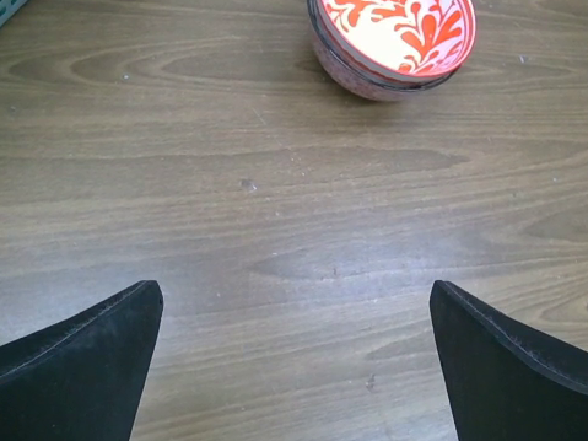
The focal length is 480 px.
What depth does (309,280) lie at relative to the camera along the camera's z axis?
0.315 meters

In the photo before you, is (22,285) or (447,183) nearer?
(22,285)

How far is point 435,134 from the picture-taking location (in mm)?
373

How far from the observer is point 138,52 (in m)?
0.333

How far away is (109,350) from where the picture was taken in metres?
0.115

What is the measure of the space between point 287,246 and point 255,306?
0.045 metres

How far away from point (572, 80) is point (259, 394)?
385 millimetres

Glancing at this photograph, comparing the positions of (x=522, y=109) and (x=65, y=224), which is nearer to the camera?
(x=65, y=224)

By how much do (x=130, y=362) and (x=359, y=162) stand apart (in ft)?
0.827

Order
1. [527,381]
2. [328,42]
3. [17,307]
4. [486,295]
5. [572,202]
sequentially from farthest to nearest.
[572,202]
[486,295]
[328,42]
[17,307]
[527,381]

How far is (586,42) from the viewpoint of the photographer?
0.445 meters

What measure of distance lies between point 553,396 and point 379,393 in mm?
247

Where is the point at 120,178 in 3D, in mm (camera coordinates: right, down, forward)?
(-108, -26, 306)

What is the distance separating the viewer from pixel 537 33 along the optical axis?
43.2cm

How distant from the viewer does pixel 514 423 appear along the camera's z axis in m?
0.087

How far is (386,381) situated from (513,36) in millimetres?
324

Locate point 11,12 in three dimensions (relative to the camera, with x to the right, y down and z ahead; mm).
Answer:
(-176, -129, 308)

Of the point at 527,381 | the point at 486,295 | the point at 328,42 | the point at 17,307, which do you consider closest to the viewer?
the point at 527,381

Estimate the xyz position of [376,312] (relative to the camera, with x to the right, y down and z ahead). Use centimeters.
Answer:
(5.5, 6.2, 31.9)

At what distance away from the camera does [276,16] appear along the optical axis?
1.209 feet

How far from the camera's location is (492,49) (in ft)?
1.356

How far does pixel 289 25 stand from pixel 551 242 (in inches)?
10.47
